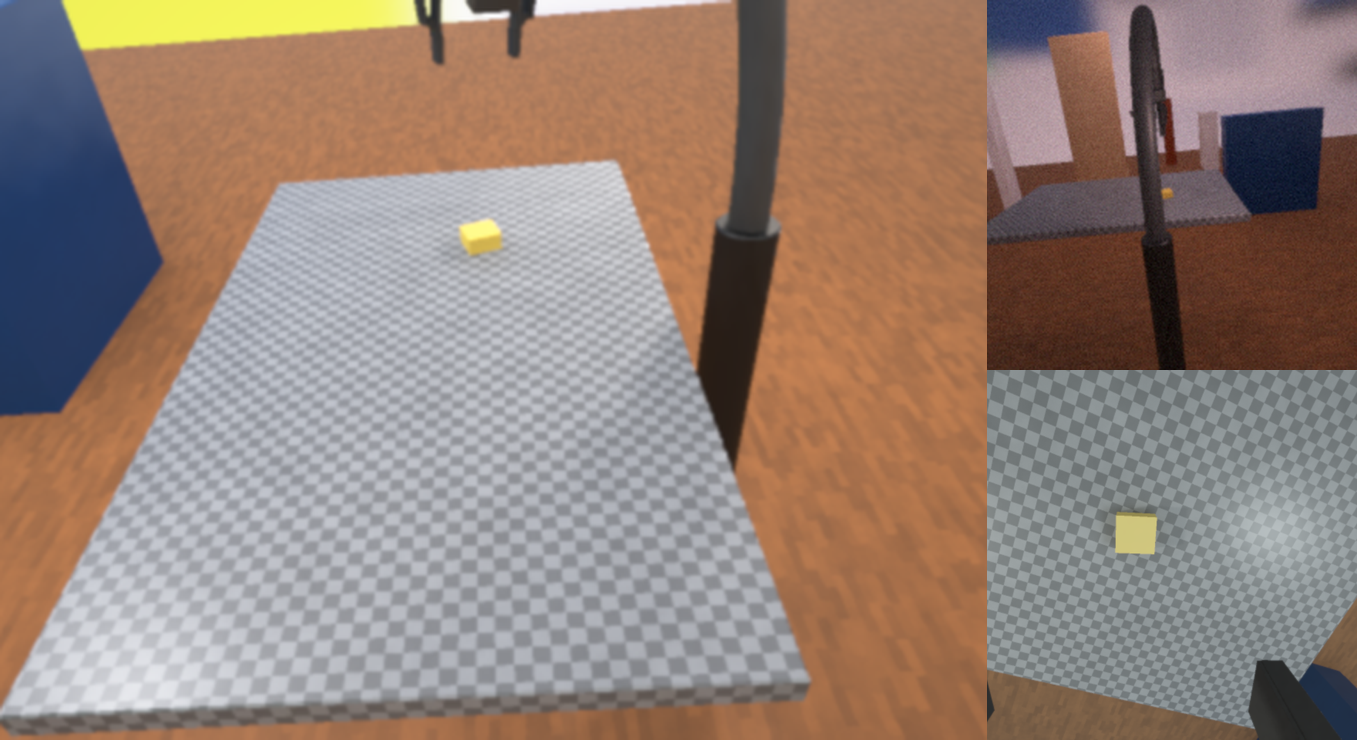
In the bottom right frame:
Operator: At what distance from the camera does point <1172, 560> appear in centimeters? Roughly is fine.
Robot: Somewhere near 36 centimetres.
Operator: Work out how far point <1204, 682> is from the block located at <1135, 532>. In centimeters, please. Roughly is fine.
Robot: approx 29 centimetres
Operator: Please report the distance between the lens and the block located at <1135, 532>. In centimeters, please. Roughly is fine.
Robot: 31 centimetres from the camera.
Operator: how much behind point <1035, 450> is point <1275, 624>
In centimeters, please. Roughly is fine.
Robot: 14 centimetres.
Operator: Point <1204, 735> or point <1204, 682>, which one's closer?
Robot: Point <1204, 682> sits closer.
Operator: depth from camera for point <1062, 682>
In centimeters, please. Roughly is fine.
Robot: Roughly 40 centimetres.
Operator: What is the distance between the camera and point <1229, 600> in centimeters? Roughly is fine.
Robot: Approximately 40 centimetres.
